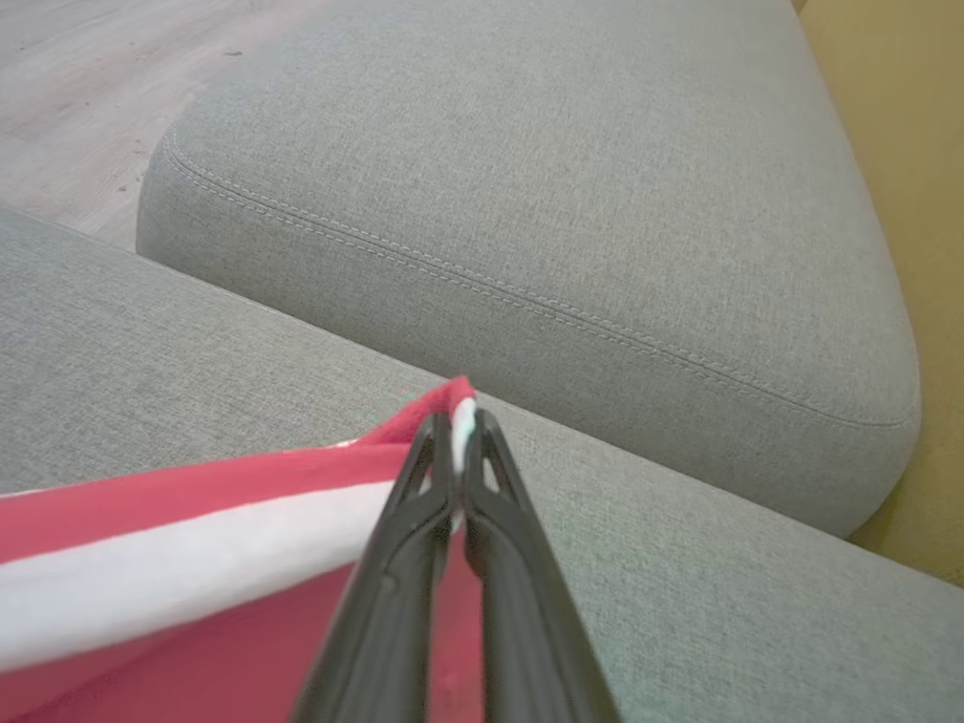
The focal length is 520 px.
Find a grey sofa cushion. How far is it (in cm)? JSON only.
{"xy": [518, 175], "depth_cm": 33.3}
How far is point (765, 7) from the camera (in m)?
0.754
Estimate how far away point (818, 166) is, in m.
0.432
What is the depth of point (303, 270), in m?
0.322
